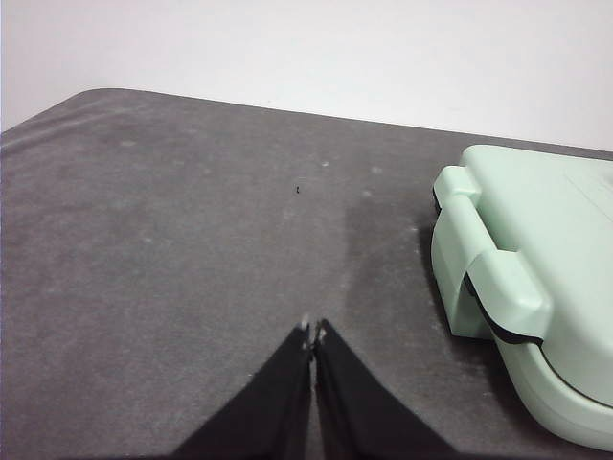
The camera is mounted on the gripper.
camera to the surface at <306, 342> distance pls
It's about 10.4 cm away.
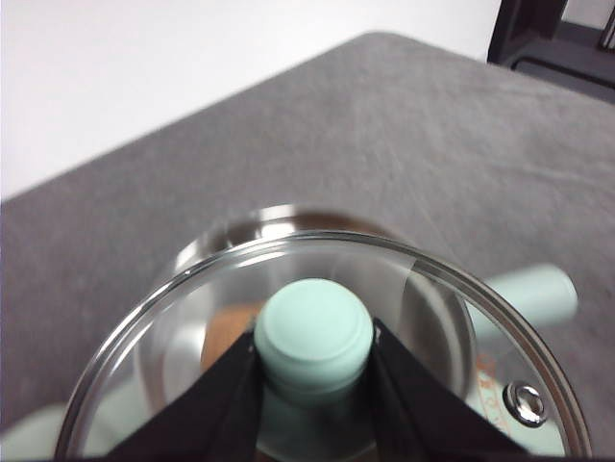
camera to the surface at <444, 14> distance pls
It's about 102.2 cm away.
